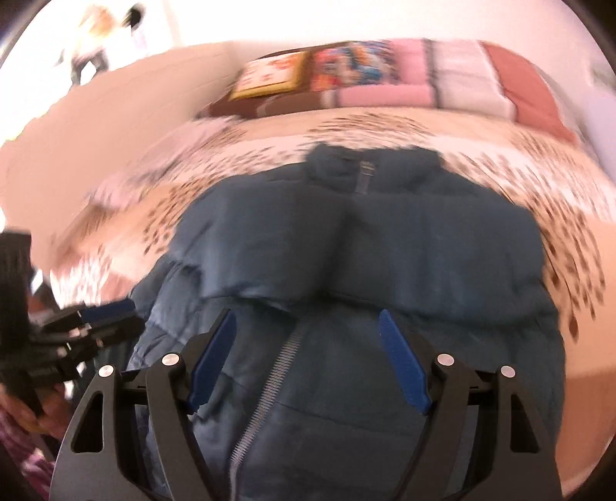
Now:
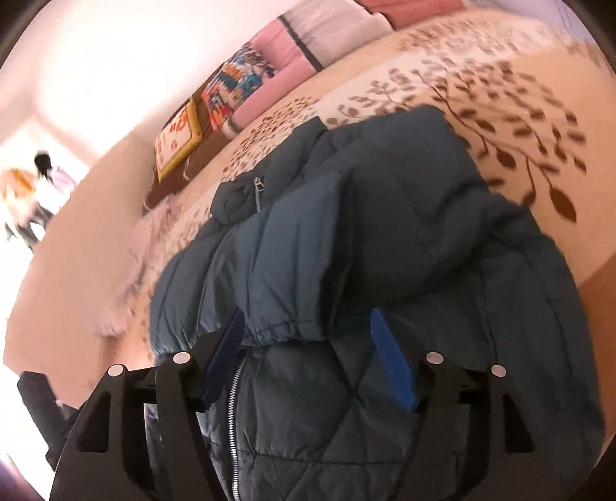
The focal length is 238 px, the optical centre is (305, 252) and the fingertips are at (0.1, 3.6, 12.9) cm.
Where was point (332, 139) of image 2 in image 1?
[449, 180]
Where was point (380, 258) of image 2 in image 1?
[482, 292]
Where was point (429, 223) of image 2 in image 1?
[513, 288]
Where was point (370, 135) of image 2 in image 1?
[486, 202]
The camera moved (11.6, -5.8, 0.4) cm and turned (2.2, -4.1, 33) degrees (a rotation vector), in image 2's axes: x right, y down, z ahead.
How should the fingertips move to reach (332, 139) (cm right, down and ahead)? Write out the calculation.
In image 1: (449, 180)
Lens distortion: too large to triangulate
Depth by eye ~ 29.7 cm
Right of the camera ~ 3.6 cm
Down from the camera ~ -15.3 cm
Offset = (right, down, depth) - fingertips = (3.6, -15.3, 29.7) - (0.1, 3.6, 12.9) = (3.5, -18.9, 16.8) cm
Between the fingers? no
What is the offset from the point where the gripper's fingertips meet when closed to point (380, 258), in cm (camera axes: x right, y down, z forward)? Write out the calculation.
In image 1: (482, 292)
Lens distortion: too large to triangulate
Depth by eye ~ 15.4 cm
Right of the camera = (x - centre x) * depth / focal length = (380 - 305) * 15.4 / 238 = 4.9 cm
Down from the camera = (y - centre y) * depth / focal length = (258 - 252) * 15.4 / 238 = 0.4 cm
Offset = (right, down, depth) - fingertips = (4.9, 0.4, 15.4) - (0.1, 3.6, 12.9) = (4.8, -3.2, 2.5) cm
Between the fingers? no
